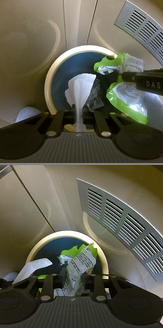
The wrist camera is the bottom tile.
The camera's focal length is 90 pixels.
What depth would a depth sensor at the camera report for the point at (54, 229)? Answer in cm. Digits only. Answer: 40.3
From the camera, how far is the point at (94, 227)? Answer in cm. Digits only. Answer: 24.6
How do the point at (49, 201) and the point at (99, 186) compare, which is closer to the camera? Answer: point at (99, 186)
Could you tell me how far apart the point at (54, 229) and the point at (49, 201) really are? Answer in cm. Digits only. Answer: 14.9
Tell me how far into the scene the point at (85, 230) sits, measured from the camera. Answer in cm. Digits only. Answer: 32.1
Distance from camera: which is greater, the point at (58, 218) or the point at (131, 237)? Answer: point at (58, 218)
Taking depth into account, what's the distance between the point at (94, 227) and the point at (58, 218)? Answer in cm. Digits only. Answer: 19.0
